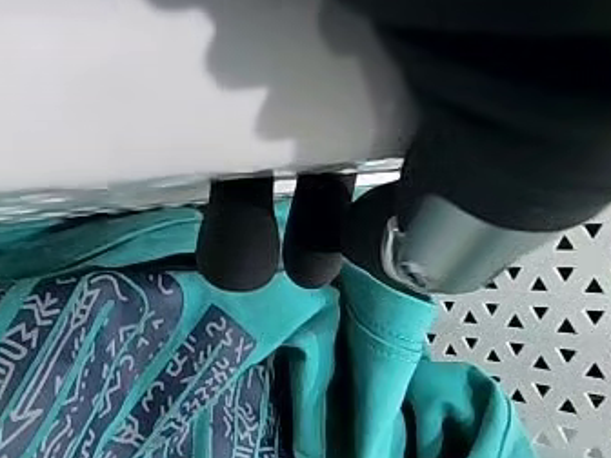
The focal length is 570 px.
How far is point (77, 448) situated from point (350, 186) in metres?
0.103

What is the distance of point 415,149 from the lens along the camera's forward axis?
8.2 cm

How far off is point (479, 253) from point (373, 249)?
0.025m

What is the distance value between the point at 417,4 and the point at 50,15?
38 mm

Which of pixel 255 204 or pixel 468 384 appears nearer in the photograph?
pixel 255 204

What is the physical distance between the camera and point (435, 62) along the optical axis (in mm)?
68

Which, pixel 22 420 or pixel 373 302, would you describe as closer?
pixel 22 420

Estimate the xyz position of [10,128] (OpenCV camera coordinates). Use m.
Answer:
(-0.029, -0.010, 0.053)

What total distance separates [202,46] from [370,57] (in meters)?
0.022

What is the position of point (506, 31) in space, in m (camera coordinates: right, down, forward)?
(0.019, -0.019, 0.060)

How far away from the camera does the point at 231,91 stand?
6.3 cm

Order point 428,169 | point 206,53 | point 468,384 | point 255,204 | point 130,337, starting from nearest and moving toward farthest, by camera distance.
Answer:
point 206,53 → point 428,169 → point 255,204 → point 130,337 → point 468,384

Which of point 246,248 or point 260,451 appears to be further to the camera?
point 260,451

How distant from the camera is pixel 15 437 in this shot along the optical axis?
0.445ft

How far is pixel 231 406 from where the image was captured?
0.634 feet

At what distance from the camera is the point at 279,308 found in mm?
196

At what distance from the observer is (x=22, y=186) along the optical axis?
58mm

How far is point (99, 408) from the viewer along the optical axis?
155 millimetres

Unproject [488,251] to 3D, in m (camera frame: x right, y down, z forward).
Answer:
(0.027, 0.004, 0.089)

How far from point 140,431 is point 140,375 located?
0.017m

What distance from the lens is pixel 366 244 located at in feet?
0.370

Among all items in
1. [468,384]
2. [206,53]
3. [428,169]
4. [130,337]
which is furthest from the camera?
[468,384]

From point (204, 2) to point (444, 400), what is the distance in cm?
20.0
